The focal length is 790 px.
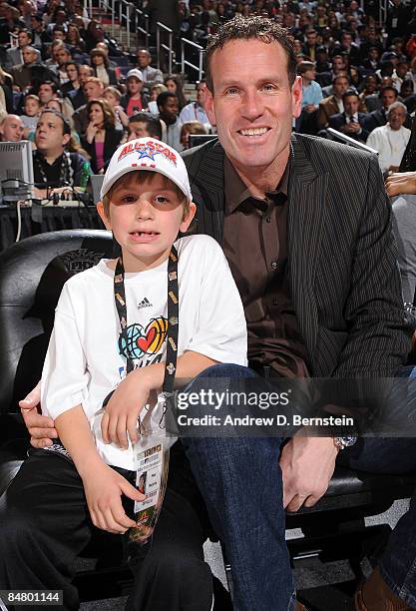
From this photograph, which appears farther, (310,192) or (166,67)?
(166,67)

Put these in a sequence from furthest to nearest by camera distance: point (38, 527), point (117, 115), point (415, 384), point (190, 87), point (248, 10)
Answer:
point (248, 10) → point (190, 87) → point (117, 115) → point (415, 384) → point (38, 527)

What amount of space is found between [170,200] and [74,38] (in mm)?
9615

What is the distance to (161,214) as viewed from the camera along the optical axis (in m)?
1.58

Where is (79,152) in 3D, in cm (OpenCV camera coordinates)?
(-100, -120, 619)

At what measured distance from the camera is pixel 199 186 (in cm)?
189

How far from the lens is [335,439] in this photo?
1.63 m

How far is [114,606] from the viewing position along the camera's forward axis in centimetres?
186

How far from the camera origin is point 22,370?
1904 mm

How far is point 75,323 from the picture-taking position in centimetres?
158

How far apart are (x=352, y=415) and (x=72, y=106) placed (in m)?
6.92

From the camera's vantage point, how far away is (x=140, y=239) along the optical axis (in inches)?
61.5

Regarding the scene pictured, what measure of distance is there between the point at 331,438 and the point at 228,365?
0.99ft

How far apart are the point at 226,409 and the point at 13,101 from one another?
709 cm

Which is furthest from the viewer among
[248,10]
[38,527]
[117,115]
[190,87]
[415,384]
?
[248,10]

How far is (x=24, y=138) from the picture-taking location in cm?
602

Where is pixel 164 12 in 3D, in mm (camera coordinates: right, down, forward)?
(-678, -4521, 12242)

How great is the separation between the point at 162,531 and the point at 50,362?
403mm

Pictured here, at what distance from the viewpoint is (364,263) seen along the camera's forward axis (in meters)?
1.80

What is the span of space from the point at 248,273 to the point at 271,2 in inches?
502

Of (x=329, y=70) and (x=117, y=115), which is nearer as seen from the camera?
(x=117, y=115)

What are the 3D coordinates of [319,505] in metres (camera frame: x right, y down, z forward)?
(0.24, 0.44, 1.73)

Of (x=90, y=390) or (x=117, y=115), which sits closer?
(x=90, y=390)
